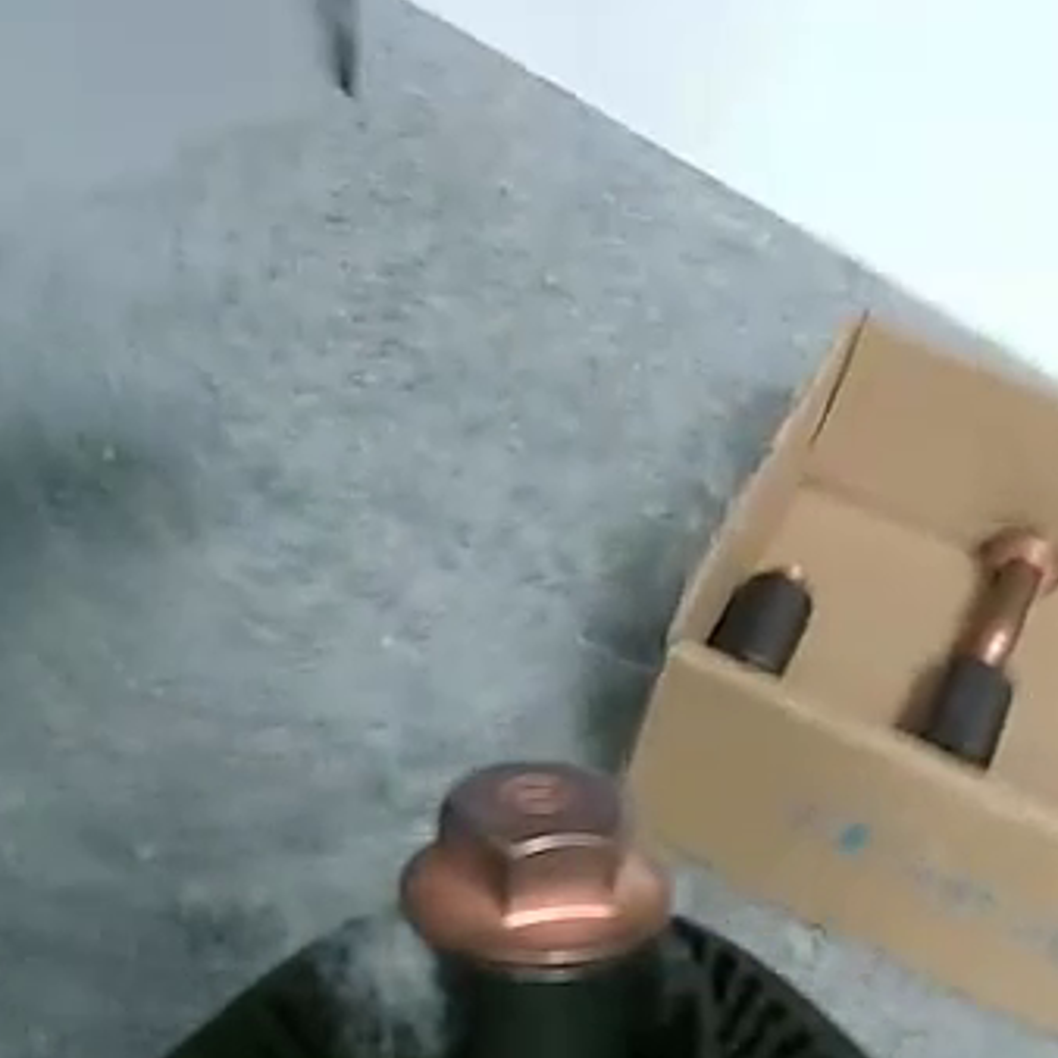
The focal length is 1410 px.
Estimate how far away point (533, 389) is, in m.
0.402
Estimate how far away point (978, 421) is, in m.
0.368
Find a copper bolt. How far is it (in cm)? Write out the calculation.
Position in the image: (530, 878)
Edge pixels: (408, 865), (652, 865)
Apparent size = 652 - 408 = 244 px
Actual size: about 2.1 cm
Depth = focal length * actual size / apparent size = 1410 * 2.1 / 244 = 12.1 cm
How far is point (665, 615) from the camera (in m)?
0.344
